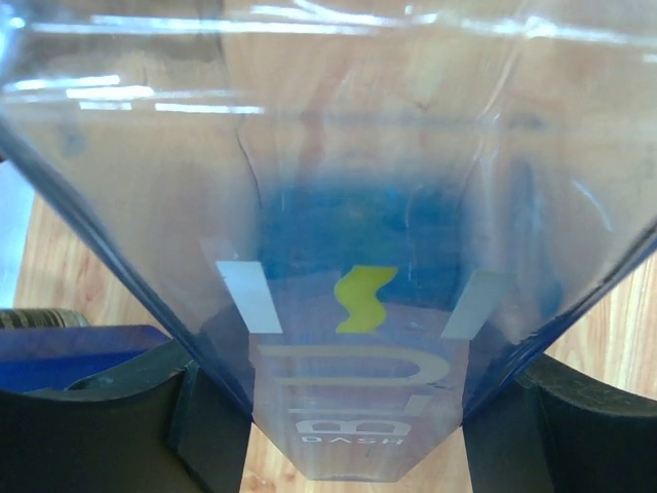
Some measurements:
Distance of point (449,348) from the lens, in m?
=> approx. 0.071 m
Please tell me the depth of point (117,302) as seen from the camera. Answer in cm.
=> approx. 46.6 cm
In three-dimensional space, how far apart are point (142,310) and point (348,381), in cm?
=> approx. 40.8 cm
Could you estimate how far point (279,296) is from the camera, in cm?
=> approx. 6.2 cm
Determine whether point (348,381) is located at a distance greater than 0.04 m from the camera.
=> yes
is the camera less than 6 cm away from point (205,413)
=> no
